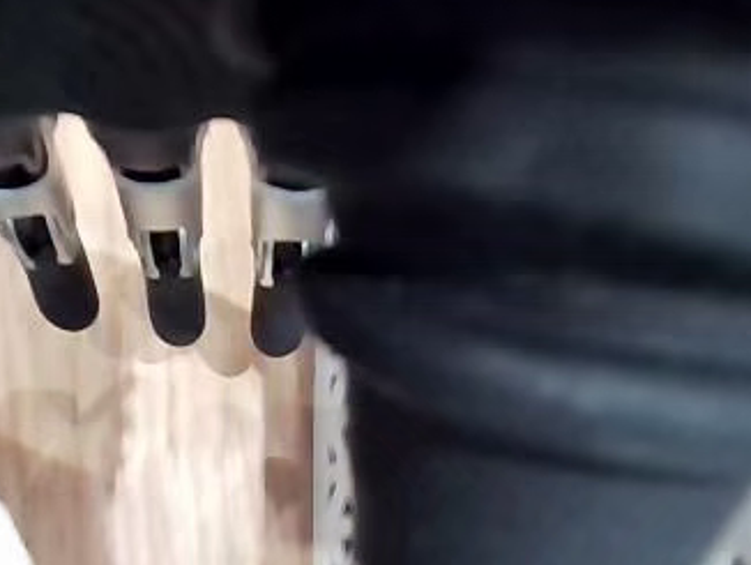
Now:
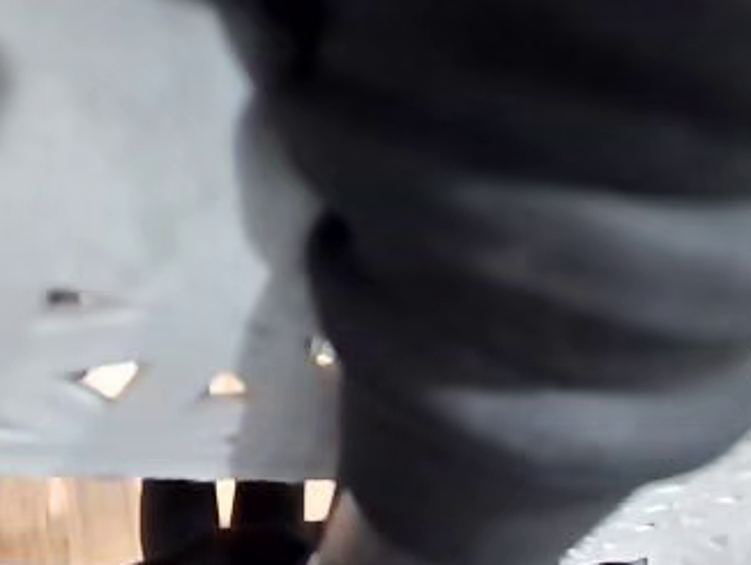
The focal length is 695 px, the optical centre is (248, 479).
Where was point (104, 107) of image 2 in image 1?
out of view
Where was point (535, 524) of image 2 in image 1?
on the gripper
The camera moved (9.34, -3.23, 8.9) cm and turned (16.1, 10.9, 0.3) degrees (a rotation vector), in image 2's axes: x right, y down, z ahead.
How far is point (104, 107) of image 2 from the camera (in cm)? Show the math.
Same point in image 1: out of view, so can't triangulate
Depth by eye ~ 5.2 cm
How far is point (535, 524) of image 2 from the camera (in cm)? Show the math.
Same point in image 1: it moves with the camera, so can't triangulate
Depth by eye ~ 7.1 cm
